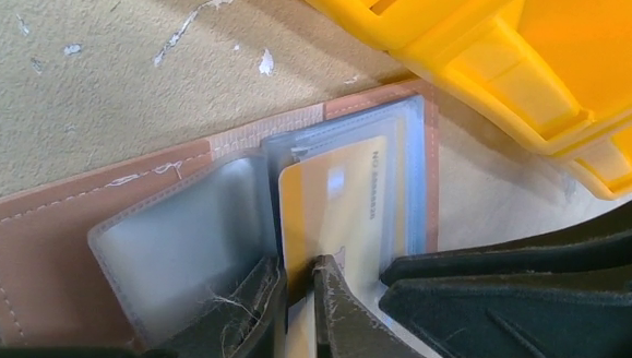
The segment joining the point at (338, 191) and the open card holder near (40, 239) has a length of 0.088 m.
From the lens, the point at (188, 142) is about 0.129 m away.
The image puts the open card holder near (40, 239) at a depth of 0.108 m.
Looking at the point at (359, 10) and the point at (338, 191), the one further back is the point at (338, 191).
